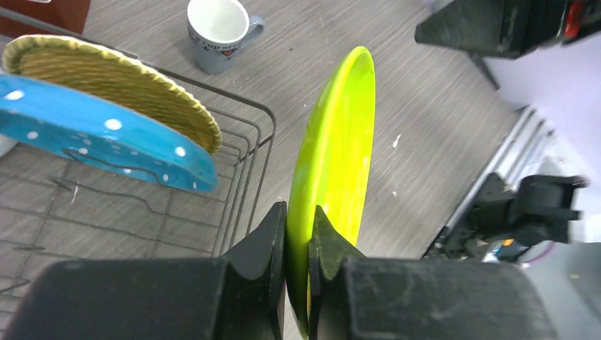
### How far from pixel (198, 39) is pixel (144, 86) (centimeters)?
12.5 cm.

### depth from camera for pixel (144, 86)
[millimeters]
249 mm.

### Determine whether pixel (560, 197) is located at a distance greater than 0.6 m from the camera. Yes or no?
No.

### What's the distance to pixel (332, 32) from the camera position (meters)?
0.514 m.

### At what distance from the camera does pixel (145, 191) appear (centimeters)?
36.1 cm.

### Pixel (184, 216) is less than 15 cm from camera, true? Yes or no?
No.

